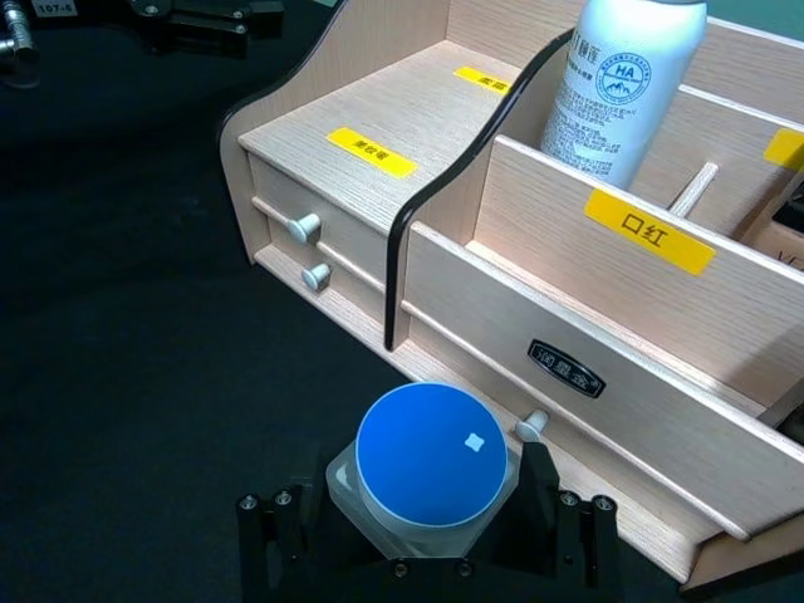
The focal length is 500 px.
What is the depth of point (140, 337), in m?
0.265
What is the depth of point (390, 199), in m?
0.219
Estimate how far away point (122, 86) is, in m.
0.437
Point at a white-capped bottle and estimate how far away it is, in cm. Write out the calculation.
Location: (632, 47)
Edge pixels: (569, 50), (671, 99)
Size in pixels = √((671 − 569)² + (99 − 50)²) = 113 px
Physical size ≈ 4.2 cm
Distance = focal length × physical size ÷ size in pixels = 500 × 4.2 ÷ 113 = 18.6 cm
